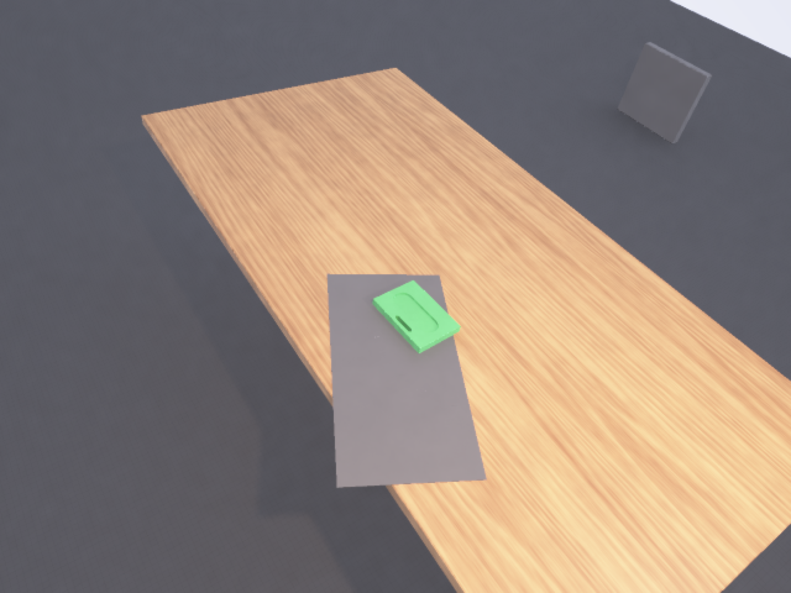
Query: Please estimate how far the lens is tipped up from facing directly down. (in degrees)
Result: 44°
